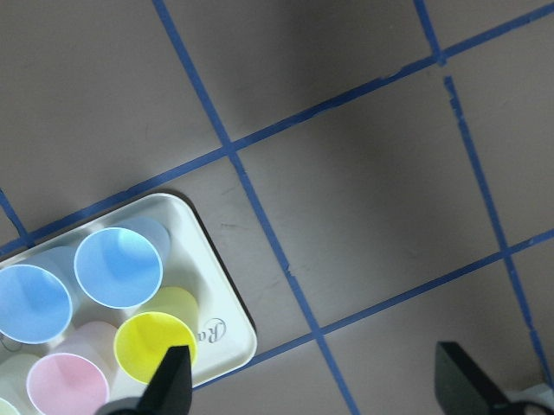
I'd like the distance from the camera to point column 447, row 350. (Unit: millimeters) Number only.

137

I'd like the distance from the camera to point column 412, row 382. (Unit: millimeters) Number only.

501

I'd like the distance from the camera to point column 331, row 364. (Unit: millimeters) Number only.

489

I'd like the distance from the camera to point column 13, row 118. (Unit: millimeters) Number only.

405

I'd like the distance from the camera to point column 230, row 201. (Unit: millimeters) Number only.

438

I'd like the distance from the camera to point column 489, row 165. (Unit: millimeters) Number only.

446

